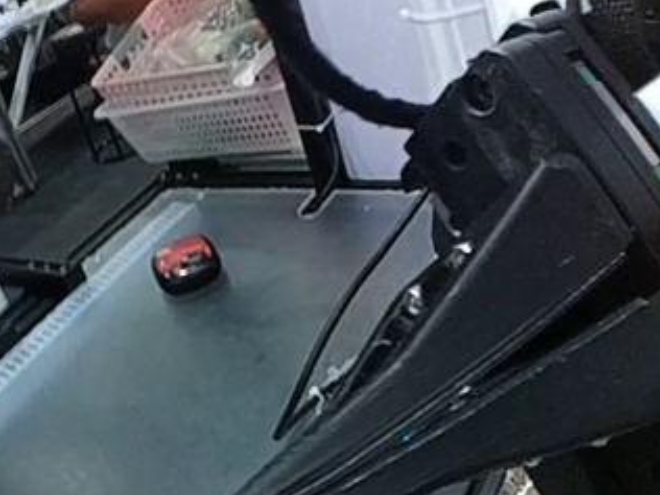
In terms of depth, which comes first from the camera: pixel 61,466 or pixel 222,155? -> Pixel 61,466
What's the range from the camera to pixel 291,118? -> 79.4 cm
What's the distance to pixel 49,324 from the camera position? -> 69.7 cm
